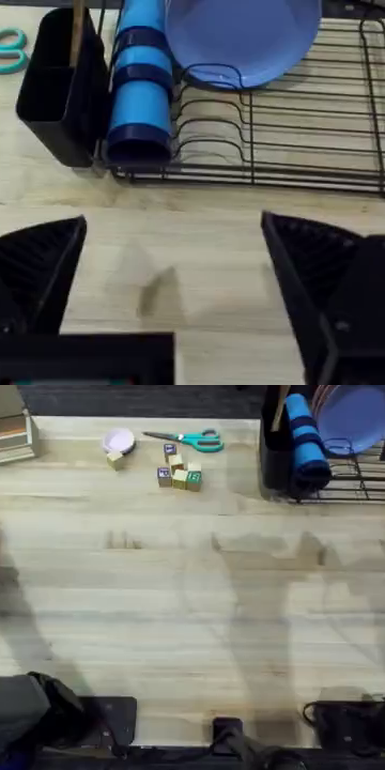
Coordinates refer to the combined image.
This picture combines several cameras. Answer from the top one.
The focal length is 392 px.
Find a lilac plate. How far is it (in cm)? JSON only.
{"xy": [250, 38], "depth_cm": 48.5}
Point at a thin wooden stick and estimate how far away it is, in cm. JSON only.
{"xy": [78, 31], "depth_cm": 40.8}
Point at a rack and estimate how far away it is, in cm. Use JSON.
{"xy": [304, 127], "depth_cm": 52.1}
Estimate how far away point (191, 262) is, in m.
0.46
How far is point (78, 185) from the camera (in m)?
0.49
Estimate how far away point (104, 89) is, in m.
0.48
